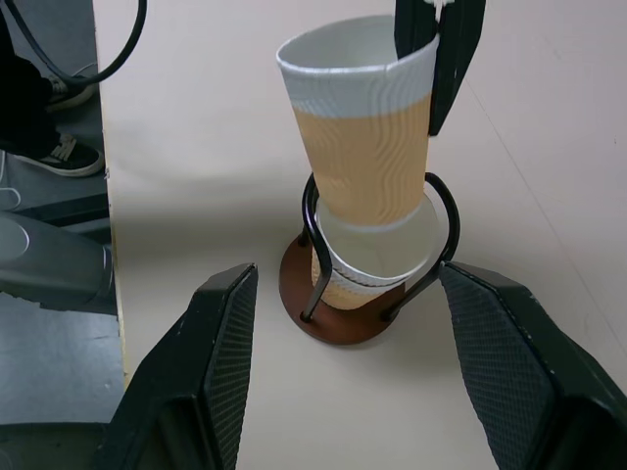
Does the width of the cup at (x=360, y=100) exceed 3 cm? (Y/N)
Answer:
Y
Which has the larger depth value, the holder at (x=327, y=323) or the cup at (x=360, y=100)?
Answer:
The holder
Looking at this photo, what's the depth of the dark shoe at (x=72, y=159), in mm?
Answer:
Roughly 1119 mm
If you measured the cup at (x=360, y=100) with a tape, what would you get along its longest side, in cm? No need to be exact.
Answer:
Roughly 9 cm
